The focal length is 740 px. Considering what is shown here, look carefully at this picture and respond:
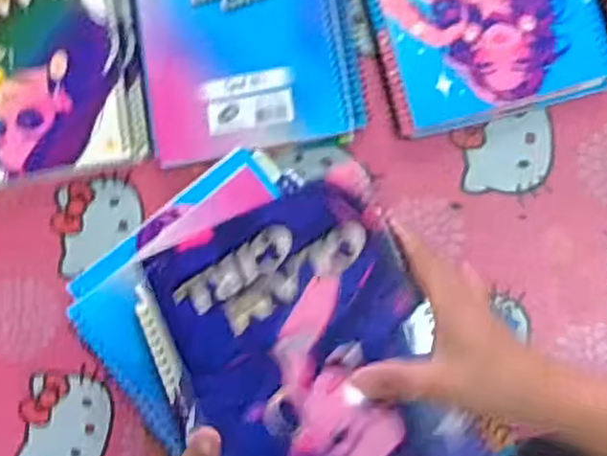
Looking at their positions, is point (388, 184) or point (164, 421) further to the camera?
point (388, 184)

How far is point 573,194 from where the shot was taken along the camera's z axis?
1.753 ft

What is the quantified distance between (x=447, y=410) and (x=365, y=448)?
0.05m

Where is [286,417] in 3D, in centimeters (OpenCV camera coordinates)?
(-0.9, 10.9, 42.4)

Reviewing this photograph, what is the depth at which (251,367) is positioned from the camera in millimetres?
433

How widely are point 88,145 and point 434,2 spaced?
0.28 m

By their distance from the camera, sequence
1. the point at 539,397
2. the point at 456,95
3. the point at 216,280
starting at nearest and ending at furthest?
the point at 539,397 < the point at 216,280 < the point at 456,95

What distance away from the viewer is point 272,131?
21.83 inches

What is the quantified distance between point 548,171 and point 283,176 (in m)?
0.20

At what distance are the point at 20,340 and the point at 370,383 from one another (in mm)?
316

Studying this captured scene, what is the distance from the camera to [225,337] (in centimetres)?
43.9

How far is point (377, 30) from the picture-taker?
55.5cm

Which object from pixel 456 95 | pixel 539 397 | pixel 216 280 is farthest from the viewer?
pixel 456 95

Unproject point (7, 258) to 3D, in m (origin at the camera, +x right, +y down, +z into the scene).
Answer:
(-0.236, 0.024, 0.603)

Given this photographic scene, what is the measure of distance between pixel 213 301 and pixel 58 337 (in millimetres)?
202

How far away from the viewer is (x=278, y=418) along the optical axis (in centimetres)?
42.5

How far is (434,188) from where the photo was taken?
1.810ft

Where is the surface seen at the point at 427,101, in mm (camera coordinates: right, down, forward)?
(90, -92, 534)

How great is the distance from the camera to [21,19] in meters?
0.60

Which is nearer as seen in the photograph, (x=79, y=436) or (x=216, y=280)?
(x=216, y=280)

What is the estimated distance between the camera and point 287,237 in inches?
17.48

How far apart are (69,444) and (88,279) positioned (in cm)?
16.4

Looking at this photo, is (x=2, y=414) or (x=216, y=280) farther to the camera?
(x=2, y=414)
